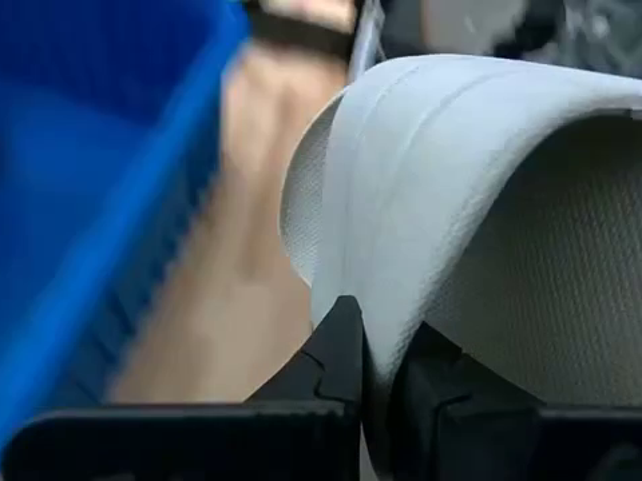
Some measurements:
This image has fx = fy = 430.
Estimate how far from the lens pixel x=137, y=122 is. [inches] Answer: 21.9 inches.
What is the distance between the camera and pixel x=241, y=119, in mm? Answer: 618 millimetres.
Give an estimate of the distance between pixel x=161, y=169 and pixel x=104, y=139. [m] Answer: 0.280 metres.
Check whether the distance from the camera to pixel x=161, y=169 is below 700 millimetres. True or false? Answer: True.
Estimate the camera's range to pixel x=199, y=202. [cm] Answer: 50.6 centimetres.
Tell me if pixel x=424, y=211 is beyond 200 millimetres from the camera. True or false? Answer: False.
